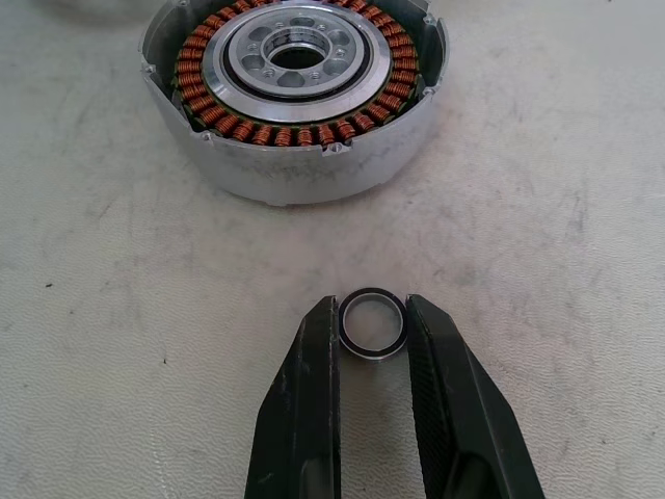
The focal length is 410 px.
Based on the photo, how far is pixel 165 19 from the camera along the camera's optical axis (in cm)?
13.1

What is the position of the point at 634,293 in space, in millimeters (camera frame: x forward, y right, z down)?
(113, 86, 13)

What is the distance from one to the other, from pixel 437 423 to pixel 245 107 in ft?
0.317

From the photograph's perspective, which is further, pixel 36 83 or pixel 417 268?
pixel 36 83

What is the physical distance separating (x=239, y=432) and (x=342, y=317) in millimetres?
37

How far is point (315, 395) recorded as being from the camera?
0.069 metres

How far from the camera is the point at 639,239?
4.82 inches

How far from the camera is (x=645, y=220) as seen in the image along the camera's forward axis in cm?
12.6

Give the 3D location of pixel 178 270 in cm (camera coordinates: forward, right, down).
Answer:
(11.3, -4.1, 0.7)

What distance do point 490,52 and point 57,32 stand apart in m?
0.179

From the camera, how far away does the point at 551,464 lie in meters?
0.092

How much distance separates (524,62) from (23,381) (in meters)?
0.197

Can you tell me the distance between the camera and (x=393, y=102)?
12.1cm

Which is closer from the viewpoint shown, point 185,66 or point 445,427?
point 445,427

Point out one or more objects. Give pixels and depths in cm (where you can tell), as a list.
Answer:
- motor housing [294,89]: 12.1 cm
- small dark ring [372,323]

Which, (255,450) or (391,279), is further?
(391,279)

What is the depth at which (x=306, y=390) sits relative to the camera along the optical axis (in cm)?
7.0

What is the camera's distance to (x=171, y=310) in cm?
10.8
